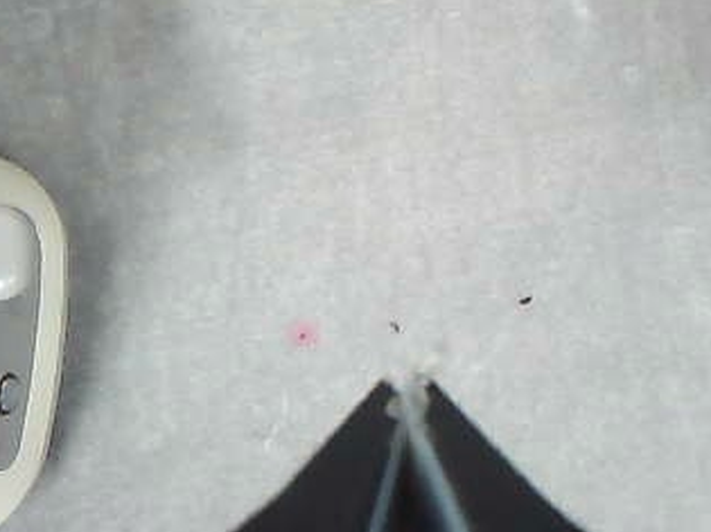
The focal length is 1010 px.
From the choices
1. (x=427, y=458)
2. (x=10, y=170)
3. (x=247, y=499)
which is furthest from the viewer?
(x=247, y=499)

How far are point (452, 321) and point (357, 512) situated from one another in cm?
30.6

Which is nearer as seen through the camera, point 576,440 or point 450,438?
point 450,438

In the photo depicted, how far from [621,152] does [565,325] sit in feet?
0.24

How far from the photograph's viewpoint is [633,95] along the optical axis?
0.40m

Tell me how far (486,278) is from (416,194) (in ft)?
0.14

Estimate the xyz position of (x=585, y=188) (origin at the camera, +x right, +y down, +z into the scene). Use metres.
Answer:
(0.091, -0.031, 0.398)

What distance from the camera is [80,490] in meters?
0.41

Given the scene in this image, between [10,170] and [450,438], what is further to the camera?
[10,170]

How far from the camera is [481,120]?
0.41m

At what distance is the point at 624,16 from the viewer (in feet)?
1.32

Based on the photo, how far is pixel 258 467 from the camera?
0.40 meters

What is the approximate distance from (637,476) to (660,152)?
12.6 cm

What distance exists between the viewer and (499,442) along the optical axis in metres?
0.39

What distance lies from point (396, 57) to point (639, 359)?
0.509 ft

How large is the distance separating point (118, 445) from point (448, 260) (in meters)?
0.15

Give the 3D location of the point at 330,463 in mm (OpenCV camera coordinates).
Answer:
(-2, 20, 105)

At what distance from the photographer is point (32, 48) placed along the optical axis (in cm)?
43.0

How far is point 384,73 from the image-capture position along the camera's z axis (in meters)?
0.41

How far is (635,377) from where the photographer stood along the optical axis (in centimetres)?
38.8

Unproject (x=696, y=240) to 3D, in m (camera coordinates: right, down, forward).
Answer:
(0.133, -0.010, 0.390)

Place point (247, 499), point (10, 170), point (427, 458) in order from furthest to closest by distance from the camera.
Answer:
1. point (247, 499)
2. point (10, 170)
3. point (427, 458)

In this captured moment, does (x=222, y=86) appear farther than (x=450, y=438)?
Yes
